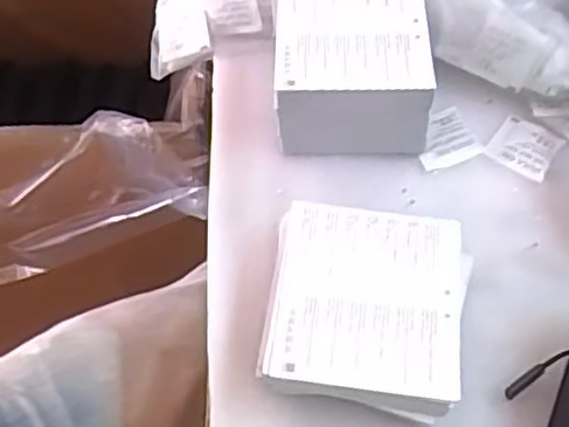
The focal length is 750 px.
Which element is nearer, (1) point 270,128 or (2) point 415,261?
(2) point 415,261

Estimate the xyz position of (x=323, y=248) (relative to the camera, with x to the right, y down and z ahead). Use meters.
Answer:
(0.021, 0.019, 0.401)

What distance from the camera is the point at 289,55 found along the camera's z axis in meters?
0.436

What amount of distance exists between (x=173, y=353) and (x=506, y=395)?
0.207 metres

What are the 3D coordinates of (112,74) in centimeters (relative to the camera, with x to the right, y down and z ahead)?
(-26.9, -21.8, 117.6)

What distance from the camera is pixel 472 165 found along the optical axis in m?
0.463

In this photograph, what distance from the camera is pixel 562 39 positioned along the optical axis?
472 mm

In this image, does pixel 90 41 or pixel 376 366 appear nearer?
pixel 376 366

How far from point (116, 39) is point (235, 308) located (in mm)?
949

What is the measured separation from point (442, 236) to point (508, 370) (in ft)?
0.250

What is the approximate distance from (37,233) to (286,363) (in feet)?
1.603

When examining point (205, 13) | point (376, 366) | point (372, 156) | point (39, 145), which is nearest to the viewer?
point (376, 366)

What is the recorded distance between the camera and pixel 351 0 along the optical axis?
46.2cm

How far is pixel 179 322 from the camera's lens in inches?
19.73

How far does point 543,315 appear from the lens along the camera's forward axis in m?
0.414

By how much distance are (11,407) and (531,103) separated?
14.38 inches

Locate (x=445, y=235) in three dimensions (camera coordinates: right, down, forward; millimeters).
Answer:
(86, 12, 400)

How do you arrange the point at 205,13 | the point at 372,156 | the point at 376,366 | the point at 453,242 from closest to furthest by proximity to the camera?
the point at 376,366, the point at 453,242, the point at 372,156, the point at 205,13

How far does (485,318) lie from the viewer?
411 mm

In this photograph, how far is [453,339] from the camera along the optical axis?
1.225ft

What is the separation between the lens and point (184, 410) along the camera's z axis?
461 mm

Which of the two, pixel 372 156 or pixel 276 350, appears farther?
pixel 372 156

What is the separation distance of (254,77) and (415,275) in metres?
0.189
